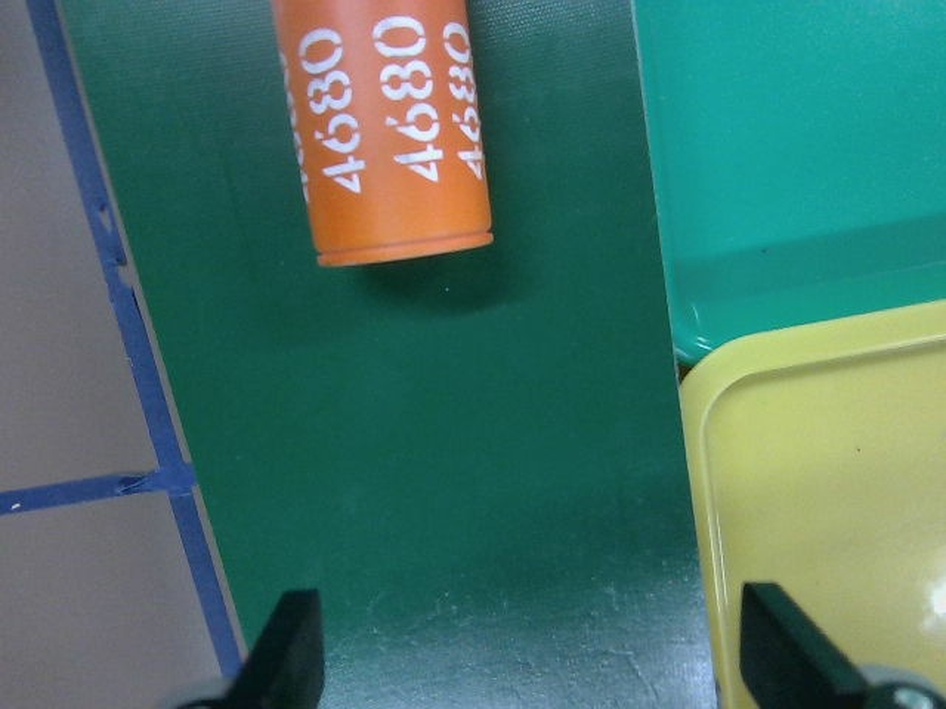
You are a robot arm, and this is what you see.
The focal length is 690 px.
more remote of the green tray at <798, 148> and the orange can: green tray
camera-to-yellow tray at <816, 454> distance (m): 0.29
